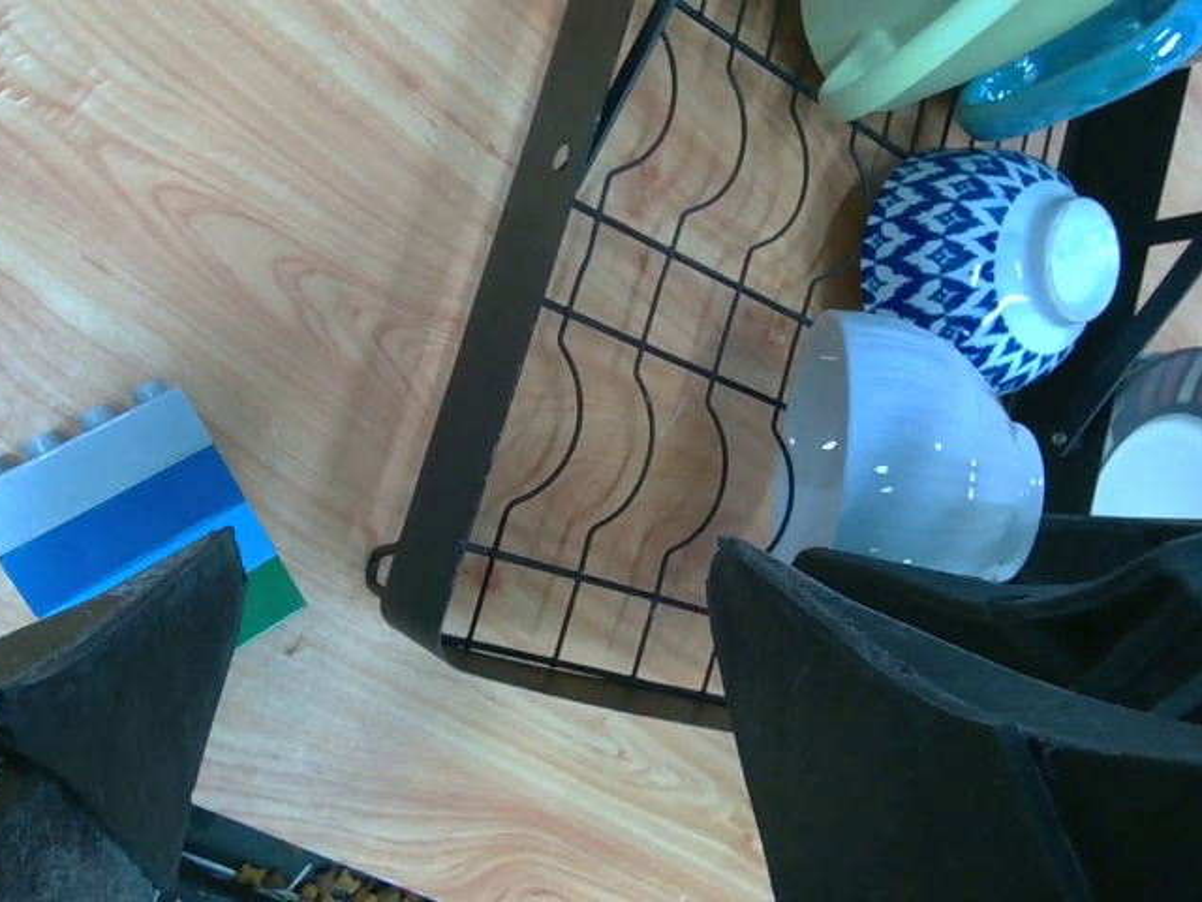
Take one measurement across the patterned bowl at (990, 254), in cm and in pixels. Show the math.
Real size ≈ 9.5 cm
Opposite edges: (884, 189), (1089, 321)
Apparent size = √((1089 - 884)² + (321 - 189)²) = 244 px
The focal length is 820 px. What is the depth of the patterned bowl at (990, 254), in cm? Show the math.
Depth = focal length · real size / apparent size = 820 · 9.5 / 244 = 31.9 cm
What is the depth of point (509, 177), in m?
0.30
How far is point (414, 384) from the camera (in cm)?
29.3
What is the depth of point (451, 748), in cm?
30.4
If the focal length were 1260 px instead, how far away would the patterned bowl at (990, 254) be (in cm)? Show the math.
Depth = focal length · real size / apparent size = 1260 · 9.5 / 244 = 49.1 cm
